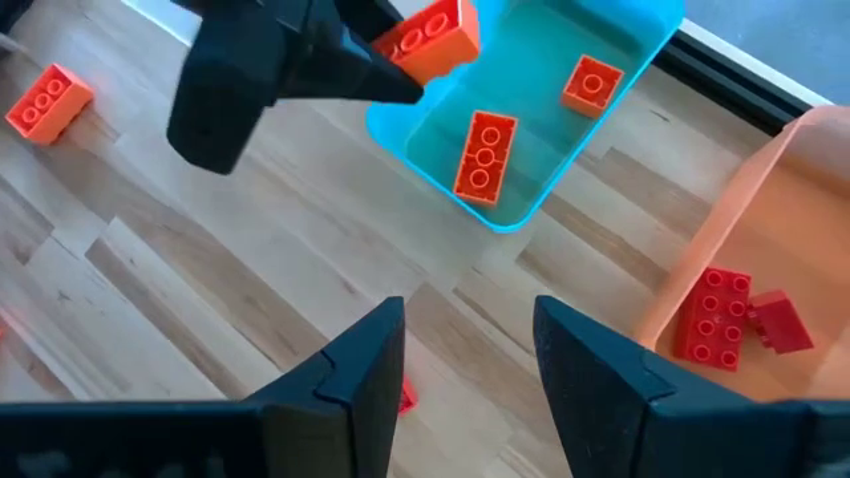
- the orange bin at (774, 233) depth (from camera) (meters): 0.299
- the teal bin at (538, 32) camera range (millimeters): 341
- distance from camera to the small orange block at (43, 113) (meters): 0.376
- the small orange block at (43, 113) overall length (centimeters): 7.0
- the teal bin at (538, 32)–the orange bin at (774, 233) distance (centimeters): 22.7
